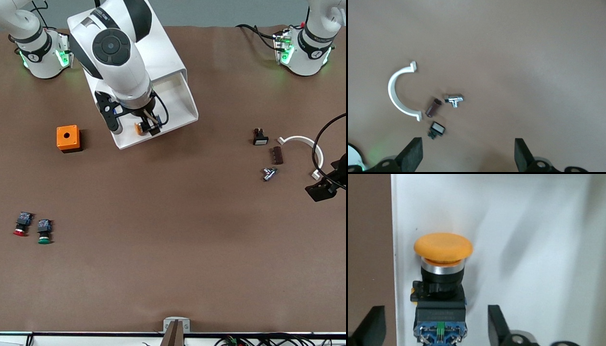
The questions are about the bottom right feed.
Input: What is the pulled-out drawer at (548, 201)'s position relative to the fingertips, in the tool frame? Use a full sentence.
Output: To land the fingertips on the pulled-out drawer at (548, 201), translate the gripper 3.6 in right, 3.0 in up and 1.7 in forward.
